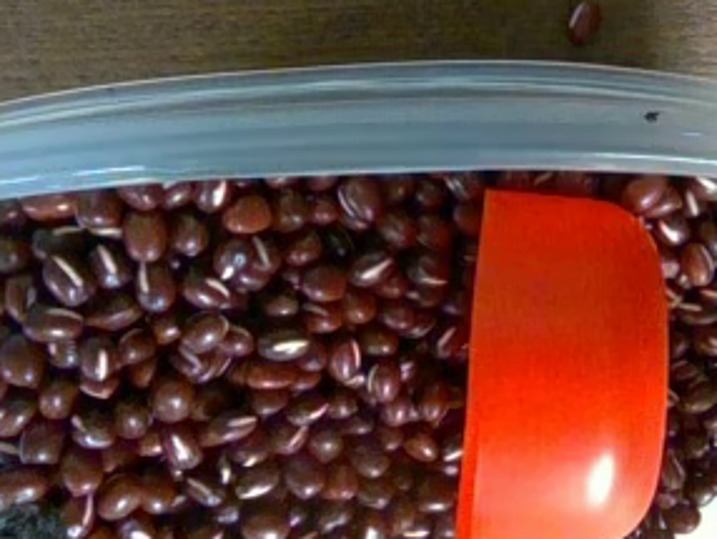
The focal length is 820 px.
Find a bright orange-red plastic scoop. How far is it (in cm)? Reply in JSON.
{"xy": [570, 307], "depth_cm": 11.4}
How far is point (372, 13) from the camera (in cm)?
16.2
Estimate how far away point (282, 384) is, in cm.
12.8
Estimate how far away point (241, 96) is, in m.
0.098
